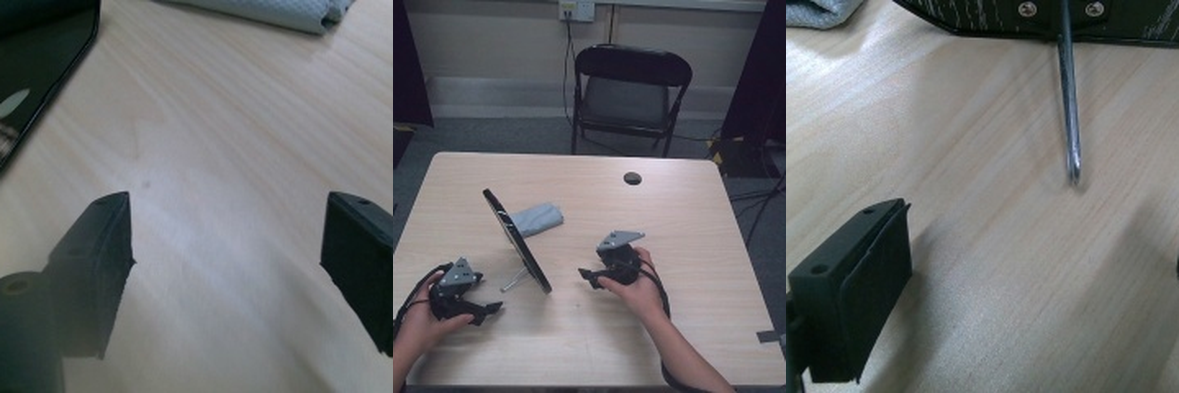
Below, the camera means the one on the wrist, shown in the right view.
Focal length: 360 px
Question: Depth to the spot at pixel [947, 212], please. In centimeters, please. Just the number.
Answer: 11.1

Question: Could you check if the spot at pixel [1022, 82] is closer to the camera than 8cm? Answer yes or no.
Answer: no

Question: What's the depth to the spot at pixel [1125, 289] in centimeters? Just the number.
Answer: 9.5

